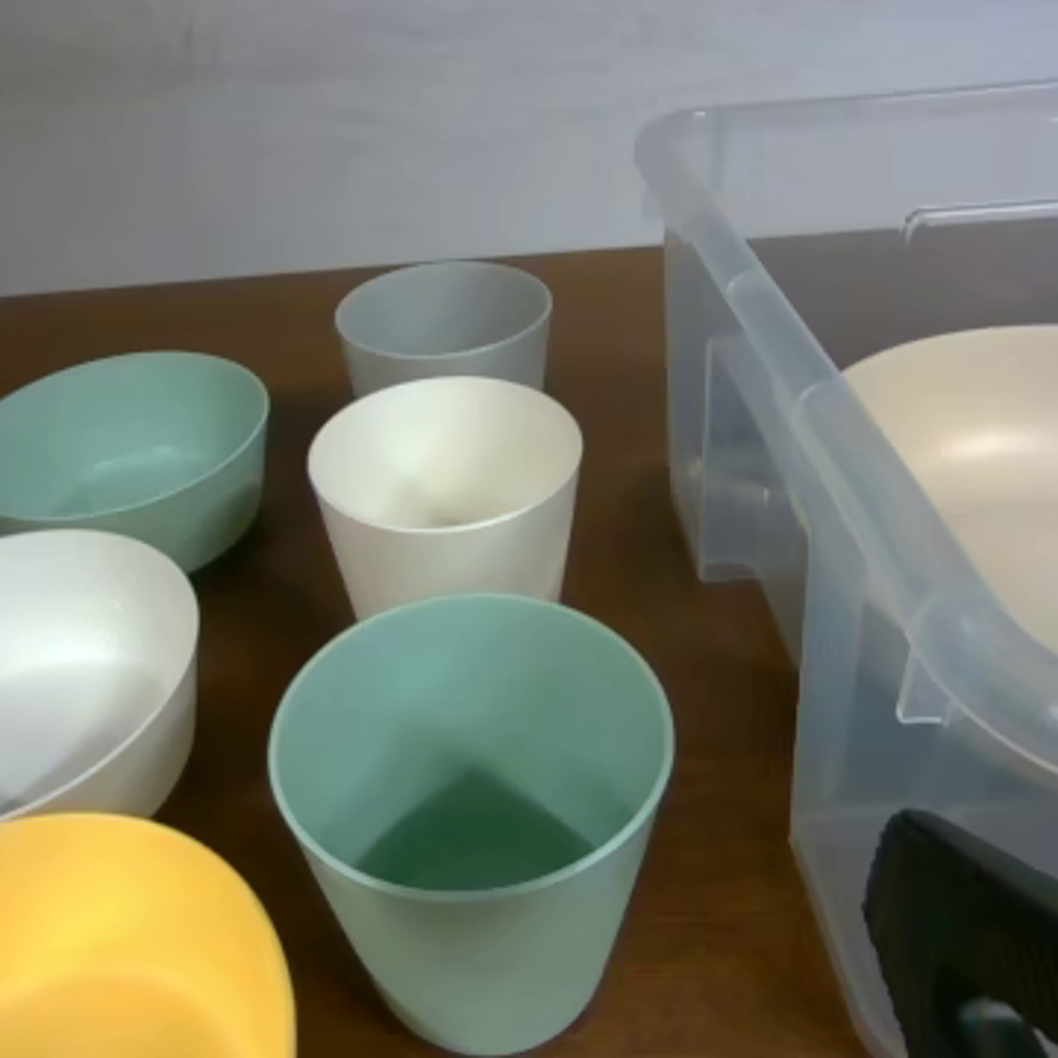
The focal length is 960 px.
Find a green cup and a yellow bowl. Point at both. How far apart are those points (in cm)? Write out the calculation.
Green cup: at (471, 724), depth ≈ 23.2 cm
Yellow bowl: at (124, 965), depth ≈ 23.3 cm
Offset across the image ≈ 10.4 cm
Depth offset = 23.3 − 23.2 = 0.1 cm
Total distance = √(offset across the image² + depth offset²) = √(10.4² + 0.1²) = 10.4 cm
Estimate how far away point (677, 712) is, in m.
0.29
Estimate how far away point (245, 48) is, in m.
0.52
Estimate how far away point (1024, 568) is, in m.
0.30
